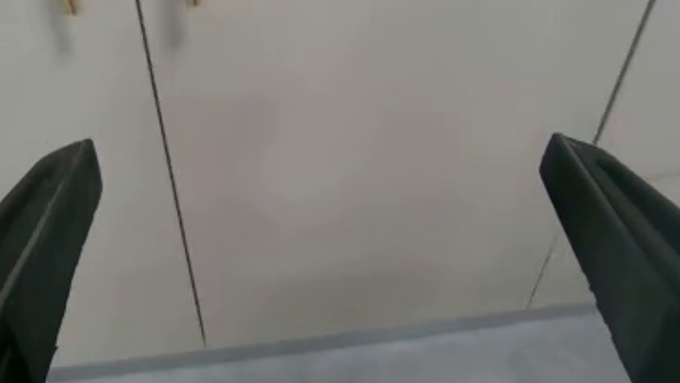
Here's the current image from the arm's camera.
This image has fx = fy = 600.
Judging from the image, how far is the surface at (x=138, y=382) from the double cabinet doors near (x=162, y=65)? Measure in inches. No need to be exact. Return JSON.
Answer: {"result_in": 20}
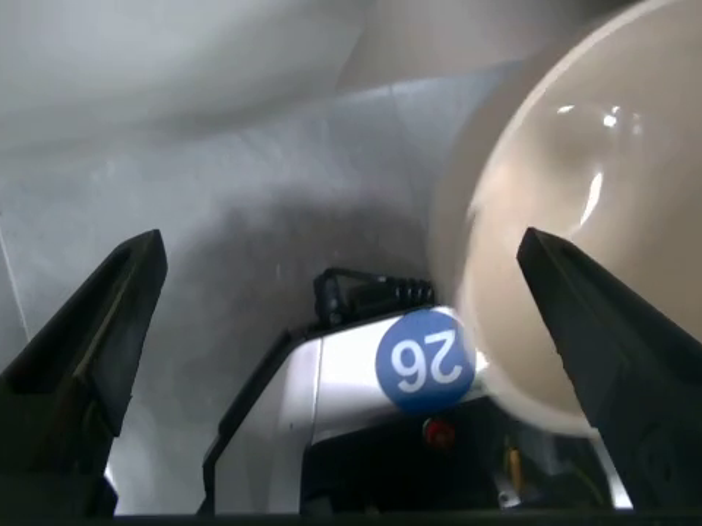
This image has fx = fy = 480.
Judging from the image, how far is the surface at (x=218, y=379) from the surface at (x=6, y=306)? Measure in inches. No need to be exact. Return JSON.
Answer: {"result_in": 11}
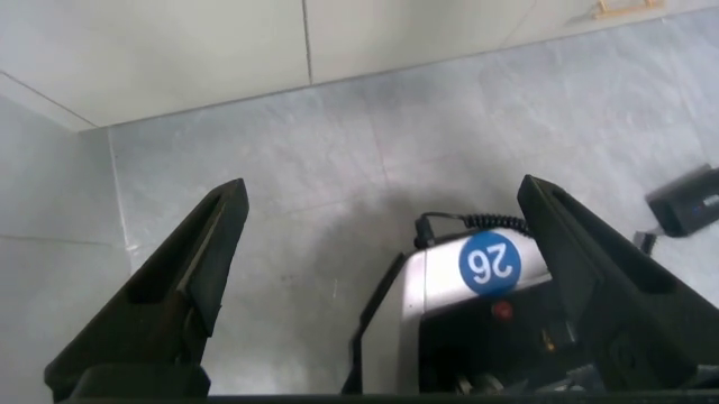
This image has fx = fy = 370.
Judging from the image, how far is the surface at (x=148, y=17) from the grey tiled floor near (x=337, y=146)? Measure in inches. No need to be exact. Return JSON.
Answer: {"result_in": 18}
